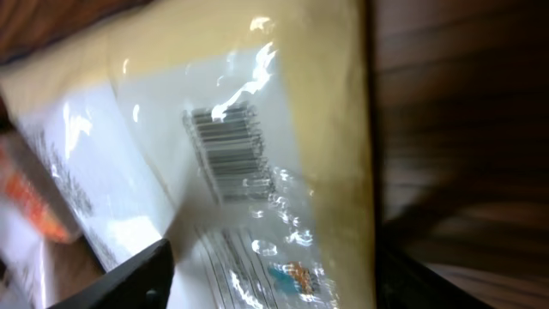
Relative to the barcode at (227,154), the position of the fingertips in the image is lower.
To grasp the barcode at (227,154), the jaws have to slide left.
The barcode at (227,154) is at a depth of 79 millimeters.
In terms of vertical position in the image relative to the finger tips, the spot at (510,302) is further down.
